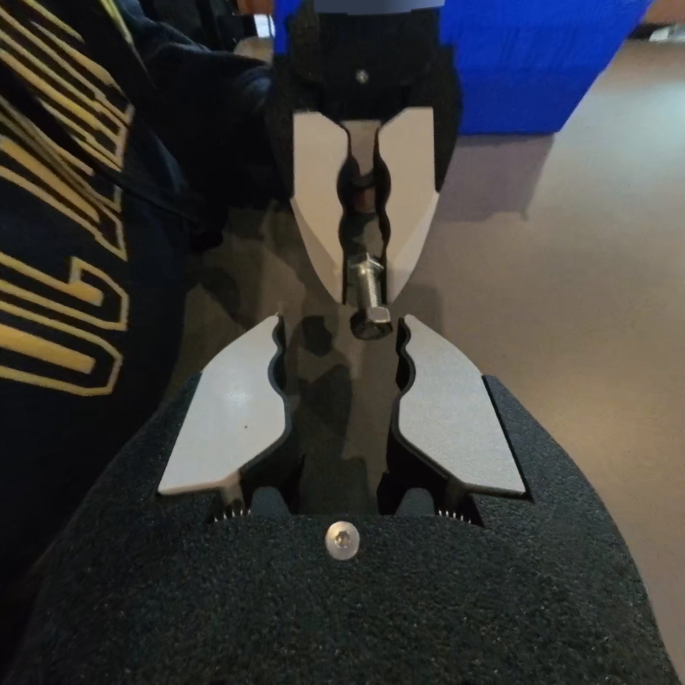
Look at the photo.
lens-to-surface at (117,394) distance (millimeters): 111
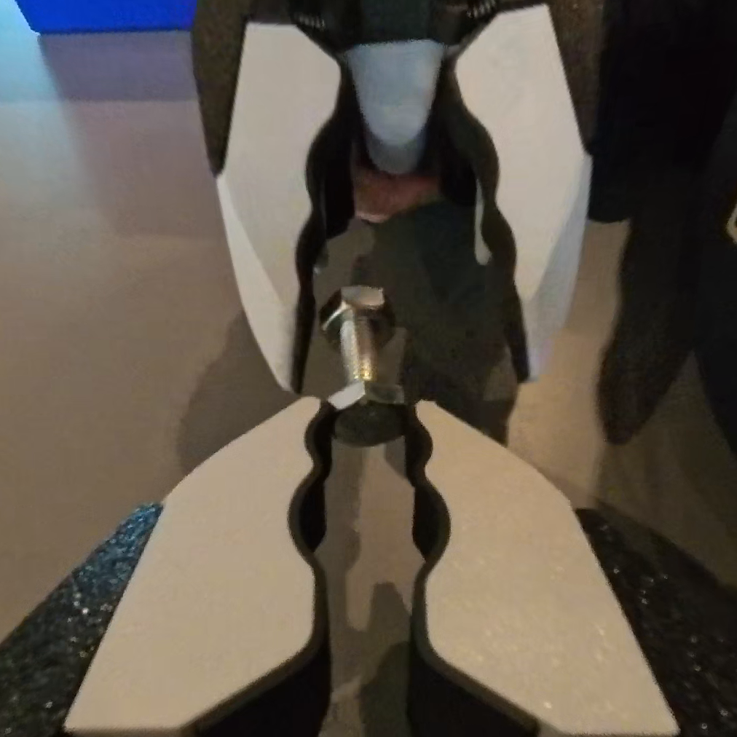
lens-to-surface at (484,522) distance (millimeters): 89
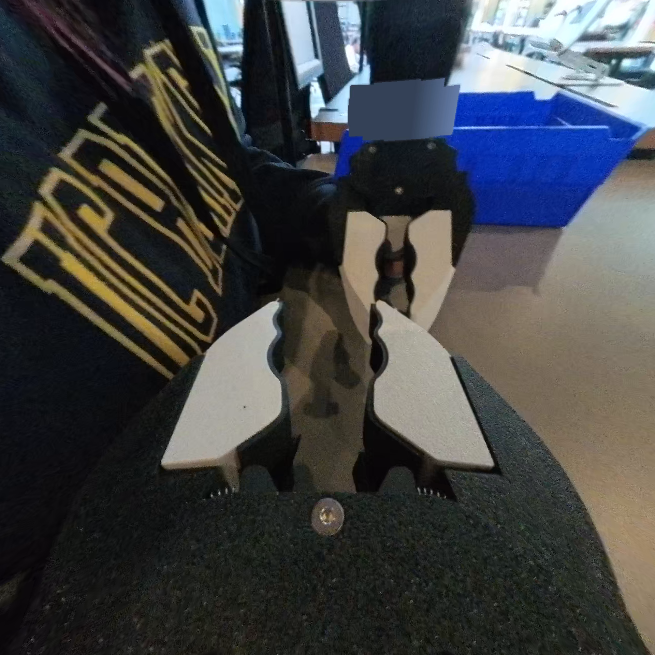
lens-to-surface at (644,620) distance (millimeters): 117
